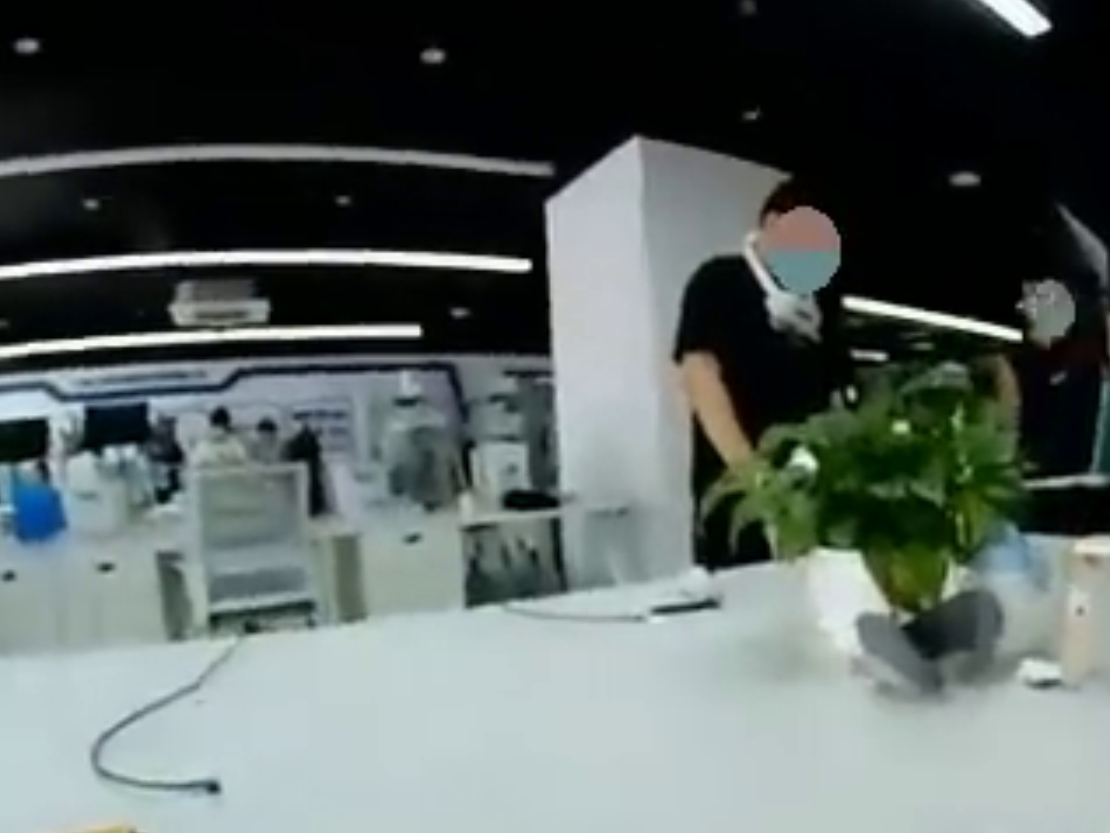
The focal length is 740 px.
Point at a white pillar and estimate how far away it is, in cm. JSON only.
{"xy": [660, 208], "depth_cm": 328.1}
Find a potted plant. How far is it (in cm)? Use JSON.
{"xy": [887, 491], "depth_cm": 71.7}
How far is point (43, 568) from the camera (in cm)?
206.8
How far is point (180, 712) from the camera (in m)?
0.703
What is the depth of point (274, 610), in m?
2.423
